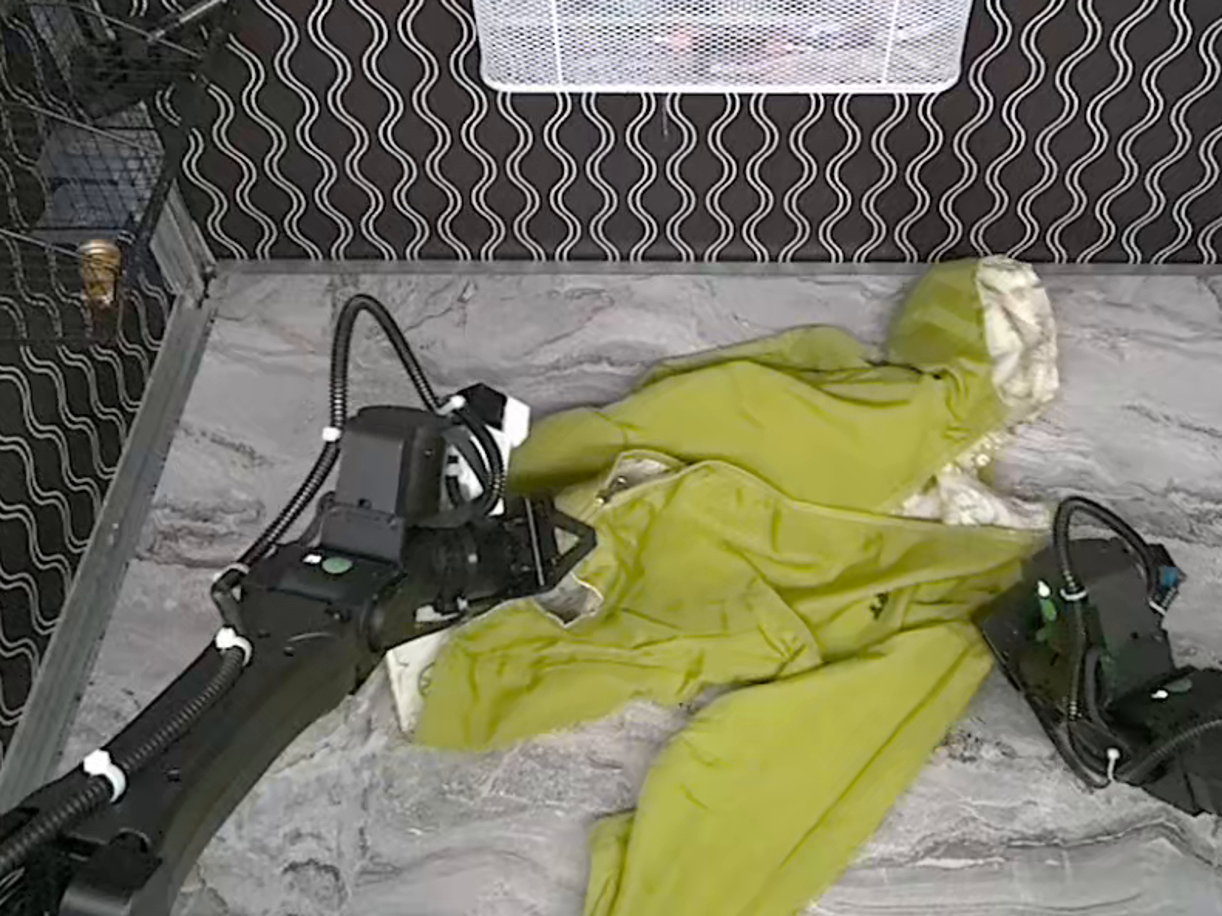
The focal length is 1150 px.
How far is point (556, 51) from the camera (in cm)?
90.1
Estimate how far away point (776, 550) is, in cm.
98.0
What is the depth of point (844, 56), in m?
0.912
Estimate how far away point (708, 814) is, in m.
0.842
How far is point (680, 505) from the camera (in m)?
0.936
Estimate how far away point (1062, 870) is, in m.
0.843
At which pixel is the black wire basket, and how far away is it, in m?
(22, 167), 0.955 m
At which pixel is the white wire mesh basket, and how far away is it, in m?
(861, 5), 0.959 m
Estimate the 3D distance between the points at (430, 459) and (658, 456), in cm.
31.6
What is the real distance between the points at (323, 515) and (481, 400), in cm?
15.1
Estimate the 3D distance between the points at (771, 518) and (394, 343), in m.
0.383
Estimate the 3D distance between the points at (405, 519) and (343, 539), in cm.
4.0
